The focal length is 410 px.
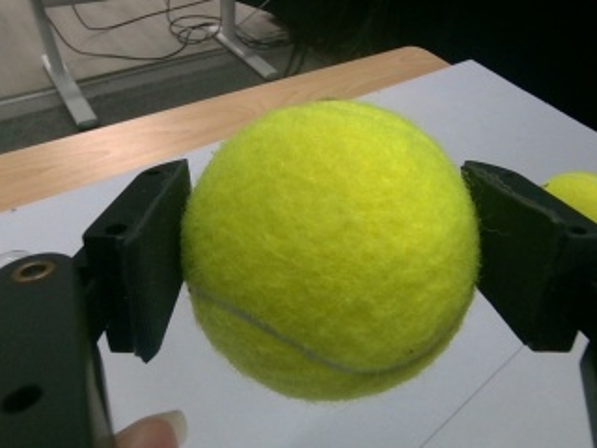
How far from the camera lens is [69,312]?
0.062 meters

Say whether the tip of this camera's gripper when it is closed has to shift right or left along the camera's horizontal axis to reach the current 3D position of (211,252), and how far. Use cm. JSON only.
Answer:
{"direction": "left", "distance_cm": 1.9}

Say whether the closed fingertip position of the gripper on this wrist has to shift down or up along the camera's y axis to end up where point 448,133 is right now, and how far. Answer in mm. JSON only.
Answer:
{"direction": "up", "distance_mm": 97}

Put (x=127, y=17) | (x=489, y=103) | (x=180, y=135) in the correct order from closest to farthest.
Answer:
(x=180, y=135)
(x=489, y=103)
(x=127, y=17)

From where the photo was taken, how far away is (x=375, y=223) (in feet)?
0.197

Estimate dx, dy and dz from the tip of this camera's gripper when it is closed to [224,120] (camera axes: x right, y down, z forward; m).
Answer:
(-0.088, -0.113, 0.351)

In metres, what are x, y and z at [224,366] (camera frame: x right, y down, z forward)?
(-0.045, 0.087, 0.246)

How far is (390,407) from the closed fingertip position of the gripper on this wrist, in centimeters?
18.5

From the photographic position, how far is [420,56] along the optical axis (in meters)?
0.630

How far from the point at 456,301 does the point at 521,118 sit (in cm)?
51.9

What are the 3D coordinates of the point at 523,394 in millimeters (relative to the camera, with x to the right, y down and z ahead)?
(145, 110, 259)

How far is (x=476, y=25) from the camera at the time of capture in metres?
1.201

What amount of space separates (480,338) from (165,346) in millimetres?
213

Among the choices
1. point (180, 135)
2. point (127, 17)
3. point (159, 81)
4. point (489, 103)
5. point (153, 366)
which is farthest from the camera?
point (127, 17)

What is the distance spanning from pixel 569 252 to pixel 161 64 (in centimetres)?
199.6

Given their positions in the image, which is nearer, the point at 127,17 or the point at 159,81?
the point at 159,81

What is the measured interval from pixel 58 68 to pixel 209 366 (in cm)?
174.1

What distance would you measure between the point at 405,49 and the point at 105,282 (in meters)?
0.668

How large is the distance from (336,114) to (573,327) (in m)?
0.063

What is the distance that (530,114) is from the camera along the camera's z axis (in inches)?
19.97

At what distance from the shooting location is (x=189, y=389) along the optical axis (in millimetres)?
234

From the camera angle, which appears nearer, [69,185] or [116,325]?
[116,325]

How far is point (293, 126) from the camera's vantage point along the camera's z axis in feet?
0.222

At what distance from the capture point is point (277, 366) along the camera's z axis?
68 mm

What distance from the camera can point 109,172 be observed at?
381mm

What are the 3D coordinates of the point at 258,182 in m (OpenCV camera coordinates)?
(-0.006, -0.007, 0.063)
